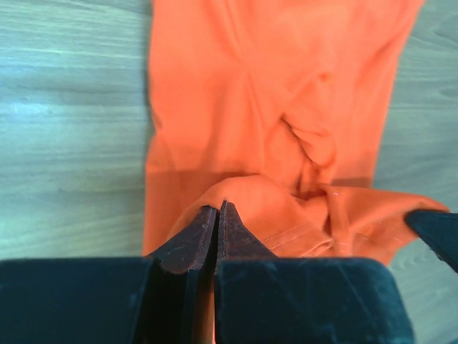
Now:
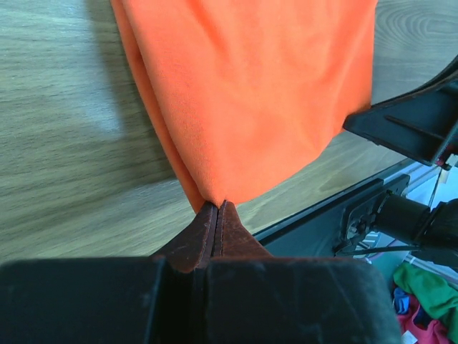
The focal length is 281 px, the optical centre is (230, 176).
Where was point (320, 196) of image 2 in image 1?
out of view
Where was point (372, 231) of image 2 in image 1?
out of view
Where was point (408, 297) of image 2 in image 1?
out of view
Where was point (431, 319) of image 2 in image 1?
out of view
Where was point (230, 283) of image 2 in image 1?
on the gripper
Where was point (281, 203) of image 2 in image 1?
out of view
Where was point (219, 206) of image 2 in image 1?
on the gripper
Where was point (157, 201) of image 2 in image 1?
out of view
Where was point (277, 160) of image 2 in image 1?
out of view
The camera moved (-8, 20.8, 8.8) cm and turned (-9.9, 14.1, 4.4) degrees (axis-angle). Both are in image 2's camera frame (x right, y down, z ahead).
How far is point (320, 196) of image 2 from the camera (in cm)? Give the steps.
Match in image 1: out of view, so can't triangulate
Depth by eye: about 31.5 cm
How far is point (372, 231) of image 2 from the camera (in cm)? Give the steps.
Match in image 1: out of view, so can't triangulate
Depth by eye: about 43.1 cm
